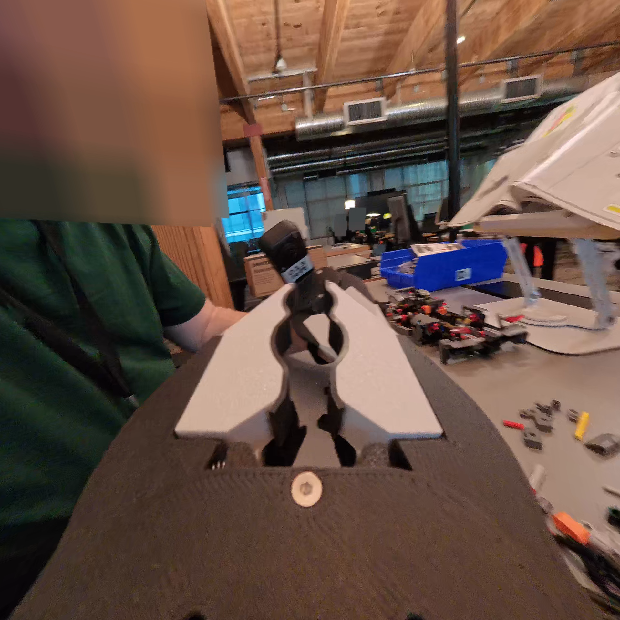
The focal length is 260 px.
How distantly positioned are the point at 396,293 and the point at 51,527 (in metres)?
0.574

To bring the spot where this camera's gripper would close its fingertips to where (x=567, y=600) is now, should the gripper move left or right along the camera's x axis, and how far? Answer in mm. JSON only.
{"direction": "right", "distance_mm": 39}

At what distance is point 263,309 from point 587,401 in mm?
348

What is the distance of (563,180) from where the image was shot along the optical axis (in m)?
0.314

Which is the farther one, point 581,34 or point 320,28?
point 581,34

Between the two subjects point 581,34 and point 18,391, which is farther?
point 581,34

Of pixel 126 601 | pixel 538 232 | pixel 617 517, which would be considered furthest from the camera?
pixel 538 232

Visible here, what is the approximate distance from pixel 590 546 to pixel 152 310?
1.542ft

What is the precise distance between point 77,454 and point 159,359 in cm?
15.3

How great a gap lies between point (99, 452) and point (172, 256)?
66.1 cm

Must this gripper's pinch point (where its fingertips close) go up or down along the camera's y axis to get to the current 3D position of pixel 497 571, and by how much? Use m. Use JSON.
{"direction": "down", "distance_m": 0.055}

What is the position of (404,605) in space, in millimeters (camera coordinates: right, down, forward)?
(14, 42, 37)

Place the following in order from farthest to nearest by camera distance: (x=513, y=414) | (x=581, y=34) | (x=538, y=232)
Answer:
(x=581, y=34)
(x=538, y=232)
(x=513, y=414)

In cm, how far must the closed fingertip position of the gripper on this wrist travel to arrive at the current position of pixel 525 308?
53.7

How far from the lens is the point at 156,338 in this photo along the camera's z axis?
0.374 metres

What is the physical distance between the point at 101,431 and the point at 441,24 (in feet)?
16.861

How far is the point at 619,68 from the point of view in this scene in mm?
4630

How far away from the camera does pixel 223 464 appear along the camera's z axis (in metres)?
0.062

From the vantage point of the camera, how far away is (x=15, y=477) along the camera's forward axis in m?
0.203

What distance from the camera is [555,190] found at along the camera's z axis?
0.315 meters

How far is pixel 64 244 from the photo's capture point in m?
0.271

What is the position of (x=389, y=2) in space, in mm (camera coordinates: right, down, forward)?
(973, -3771, 3192)

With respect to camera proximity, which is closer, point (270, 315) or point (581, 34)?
point (270, 315)

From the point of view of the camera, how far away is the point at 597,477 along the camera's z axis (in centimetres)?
19.2

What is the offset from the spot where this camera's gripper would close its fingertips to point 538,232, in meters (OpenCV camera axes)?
(0.329, -0.098, 0.223)

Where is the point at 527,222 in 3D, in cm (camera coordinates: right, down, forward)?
(32.0, -12.9, 38.2)

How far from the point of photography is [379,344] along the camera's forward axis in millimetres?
91
